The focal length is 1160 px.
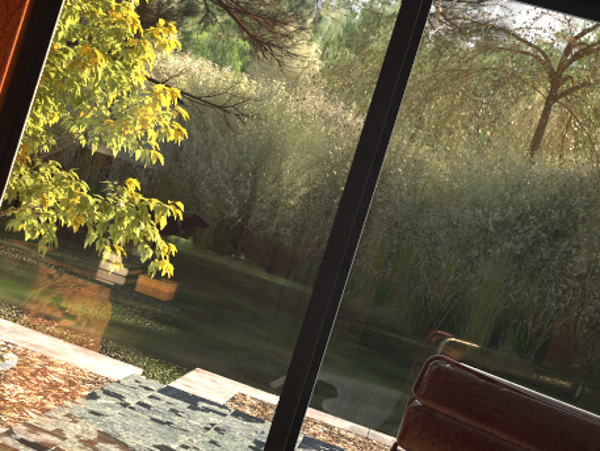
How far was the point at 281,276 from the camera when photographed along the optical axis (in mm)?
3377

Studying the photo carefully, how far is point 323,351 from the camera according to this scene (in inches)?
134

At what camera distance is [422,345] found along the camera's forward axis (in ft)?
11.1

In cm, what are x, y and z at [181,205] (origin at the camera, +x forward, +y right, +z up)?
(341, -35, 6)

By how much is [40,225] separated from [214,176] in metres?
0.55

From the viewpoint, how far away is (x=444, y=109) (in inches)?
133

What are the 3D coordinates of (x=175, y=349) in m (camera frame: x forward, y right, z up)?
(3.41, -0.36, -0.36)

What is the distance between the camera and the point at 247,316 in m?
3.39

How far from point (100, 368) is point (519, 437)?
1.27 metres

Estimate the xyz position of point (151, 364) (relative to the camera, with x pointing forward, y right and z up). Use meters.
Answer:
(3.41, -0.43, -0.41)

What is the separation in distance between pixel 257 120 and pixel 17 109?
74cm

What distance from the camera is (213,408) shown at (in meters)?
3.39

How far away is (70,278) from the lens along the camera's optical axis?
11.3 feet

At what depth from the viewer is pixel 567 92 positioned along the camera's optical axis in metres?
3.35

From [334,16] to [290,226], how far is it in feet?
2.03

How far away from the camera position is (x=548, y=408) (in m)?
2.77

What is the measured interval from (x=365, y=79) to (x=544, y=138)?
0.52 meters

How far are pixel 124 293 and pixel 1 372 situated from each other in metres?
0.45
